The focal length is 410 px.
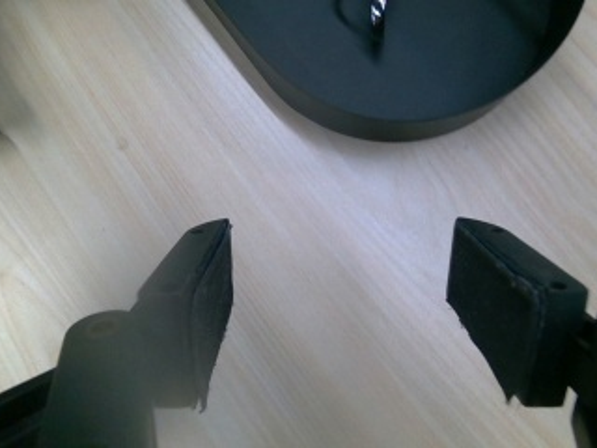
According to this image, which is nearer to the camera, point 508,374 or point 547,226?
point 508,374

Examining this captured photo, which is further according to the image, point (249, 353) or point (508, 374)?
point (249, 353)

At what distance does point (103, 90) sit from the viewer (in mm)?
198

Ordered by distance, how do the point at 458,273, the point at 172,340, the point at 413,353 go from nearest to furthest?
the point at 172,340, the point at 458,273, the point at 413,353

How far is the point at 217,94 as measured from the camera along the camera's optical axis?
0.20 meters

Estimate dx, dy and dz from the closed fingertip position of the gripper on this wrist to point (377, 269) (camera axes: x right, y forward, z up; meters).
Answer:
(0.025, 0.071, -0.012)

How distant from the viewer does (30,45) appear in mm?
202

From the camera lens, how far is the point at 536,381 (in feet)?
0.23

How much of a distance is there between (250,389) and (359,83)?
0.15m

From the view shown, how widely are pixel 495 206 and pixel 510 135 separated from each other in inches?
1.37

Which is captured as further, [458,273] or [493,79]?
[493,79]

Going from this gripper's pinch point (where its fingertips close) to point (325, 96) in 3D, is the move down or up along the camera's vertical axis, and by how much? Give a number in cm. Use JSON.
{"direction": "up", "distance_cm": 6.9}

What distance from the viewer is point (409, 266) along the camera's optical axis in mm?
183

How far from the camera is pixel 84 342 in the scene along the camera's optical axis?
6.5cm

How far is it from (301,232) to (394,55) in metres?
0.10

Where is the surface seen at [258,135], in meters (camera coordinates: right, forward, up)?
(-0.019, 0.192, 0.042)

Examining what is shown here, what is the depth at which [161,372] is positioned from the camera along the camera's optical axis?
0.07 meters

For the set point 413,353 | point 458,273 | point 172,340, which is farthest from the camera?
point 413,353

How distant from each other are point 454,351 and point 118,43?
216mm

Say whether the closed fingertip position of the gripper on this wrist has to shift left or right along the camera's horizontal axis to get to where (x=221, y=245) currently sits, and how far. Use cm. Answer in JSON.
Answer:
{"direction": "left", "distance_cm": 2.8}

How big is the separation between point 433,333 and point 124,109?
7.06 inches

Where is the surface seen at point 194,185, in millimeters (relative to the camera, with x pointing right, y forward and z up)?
(-49, 191, 18)

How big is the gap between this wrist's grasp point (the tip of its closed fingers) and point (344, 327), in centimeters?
8.0

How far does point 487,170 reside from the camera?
18.6 cm

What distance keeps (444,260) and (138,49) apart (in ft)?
0.58

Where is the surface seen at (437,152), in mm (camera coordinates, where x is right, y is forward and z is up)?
(65, 188, 34)

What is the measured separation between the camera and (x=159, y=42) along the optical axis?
199 mm
